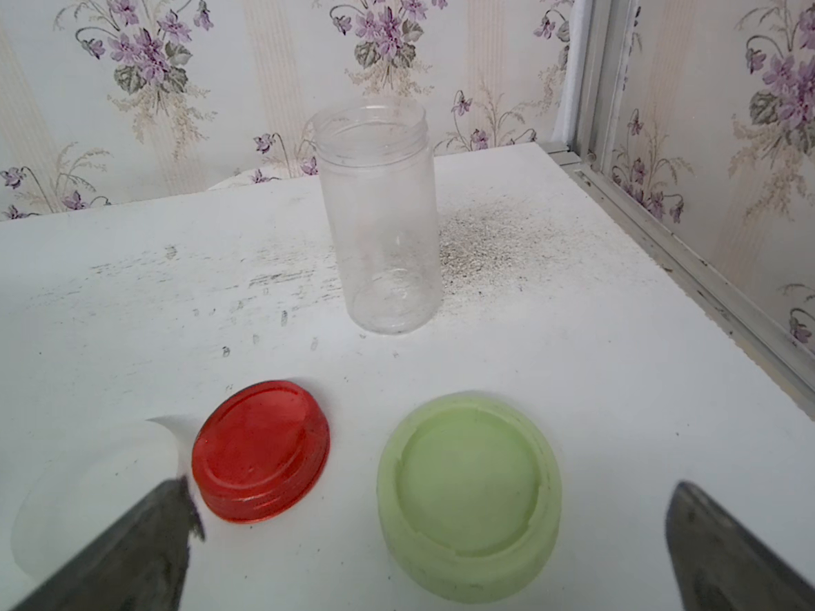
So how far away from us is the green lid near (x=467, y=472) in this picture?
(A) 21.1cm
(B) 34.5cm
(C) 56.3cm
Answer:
(A) 21.1cm
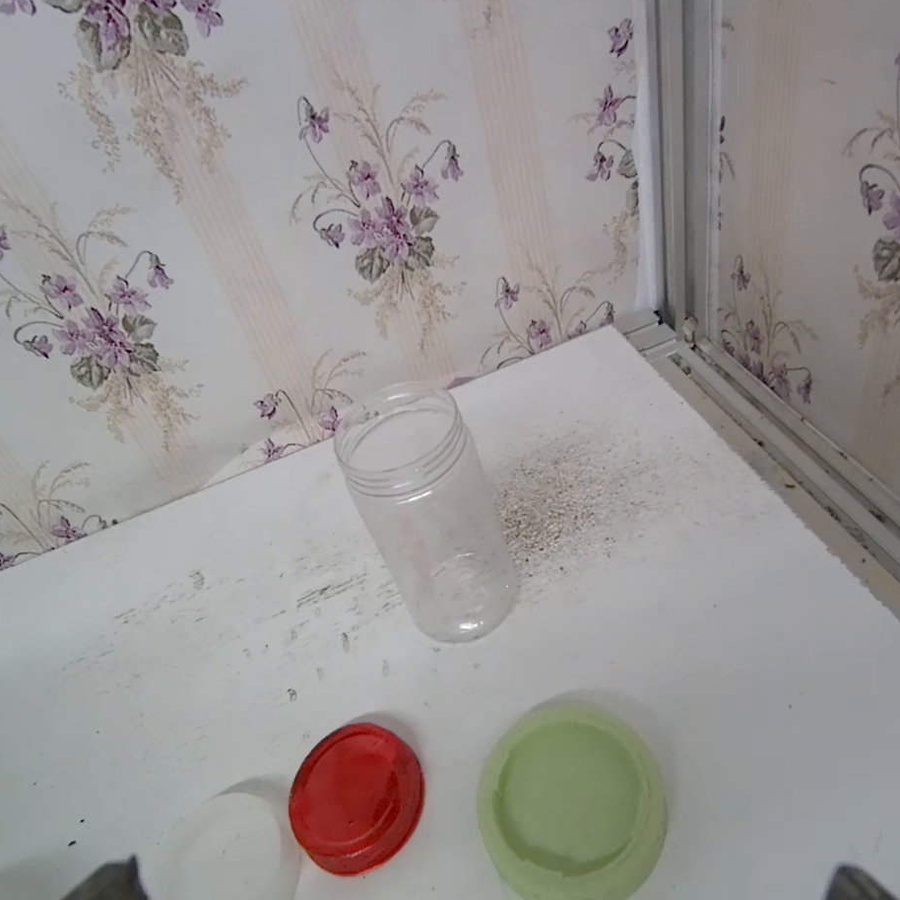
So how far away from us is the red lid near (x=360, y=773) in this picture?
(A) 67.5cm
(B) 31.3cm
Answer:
(B) 31.3cm
